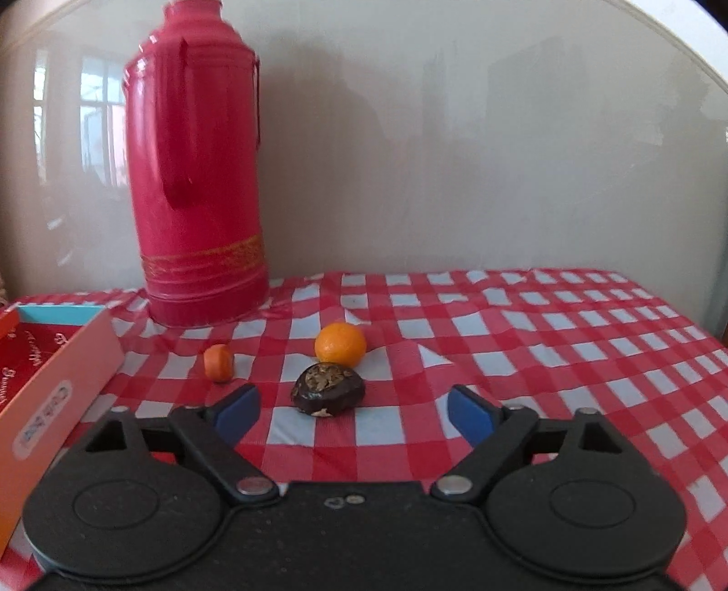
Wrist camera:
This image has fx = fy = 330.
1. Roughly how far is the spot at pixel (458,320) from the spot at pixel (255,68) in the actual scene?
13.6 in
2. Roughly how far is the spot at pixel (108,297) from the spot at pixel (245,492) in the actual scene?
18.9 in
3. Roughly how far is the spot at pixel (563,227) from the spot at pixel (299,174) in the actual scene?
16.1 in
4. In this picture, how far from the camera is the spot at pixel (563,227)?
18.0 in
